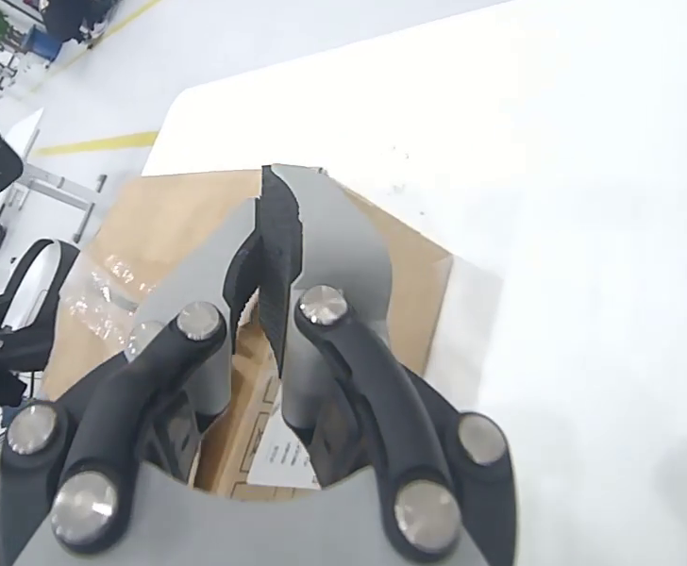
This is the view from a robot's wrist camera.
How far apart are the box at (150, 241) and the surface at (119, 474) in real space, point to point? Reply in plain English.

~34.1 cm

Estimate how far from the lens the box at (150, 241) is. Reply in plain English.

It's 36.7 cm away.

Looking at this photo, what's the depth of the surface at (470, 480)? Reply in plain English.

Estimated at 7.3 cm.

